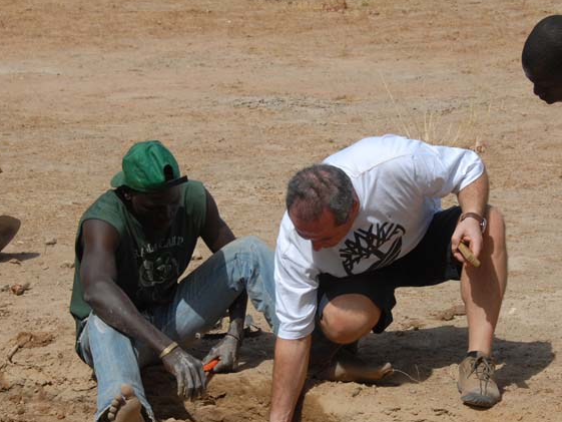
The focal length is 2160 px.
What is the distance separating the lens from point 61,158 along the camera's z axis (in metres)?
17.8

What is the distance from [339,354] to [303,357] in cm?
80

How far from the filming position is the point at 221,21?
96.6 feet

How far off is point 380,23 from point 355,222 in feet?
66.3

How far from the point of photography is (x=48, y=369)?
9.85 m

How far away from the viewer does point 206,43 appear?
2726 centimetres

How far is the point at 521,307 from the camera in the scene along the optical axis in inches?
441

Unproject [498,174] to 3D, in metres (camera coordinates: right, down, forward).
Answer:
(1.69, -0.28, 16.82)

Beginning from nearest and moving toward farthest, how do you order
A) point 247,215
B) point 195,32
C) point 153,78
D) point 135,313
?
point 135,313, point 247,215, point 153,78, point 195,32

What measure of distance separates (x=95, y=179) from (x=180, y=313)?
7.32 metres

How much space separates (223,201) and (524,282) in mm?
3961

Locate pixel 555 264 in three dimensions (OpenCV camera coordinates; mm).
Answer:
(1611, 312, 12678)

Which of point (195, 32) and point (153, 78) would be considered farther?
point (195, 32)

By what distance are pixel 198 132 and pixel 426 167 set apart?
10808 millimetres

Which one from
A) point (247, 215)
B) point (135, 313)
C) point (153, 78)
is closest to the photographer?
point (135, 313)

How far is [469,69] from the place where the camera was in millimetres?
24034

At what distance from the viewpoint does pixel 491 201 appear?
15.6 metres

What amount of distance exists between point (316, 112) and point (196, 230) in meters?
11.1

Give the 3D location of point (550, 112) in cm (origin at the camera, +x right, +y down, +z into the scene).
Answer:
(253, -92, 2026)

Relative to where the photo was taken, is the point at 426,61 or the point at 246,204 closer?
the point at 246,204

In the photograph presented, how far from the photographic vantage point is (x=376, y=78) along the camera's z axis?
23.6 meters

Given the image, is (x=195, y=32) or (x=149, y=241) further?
(x=195, y=32)

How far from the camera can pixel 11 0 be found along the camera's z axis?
103ft
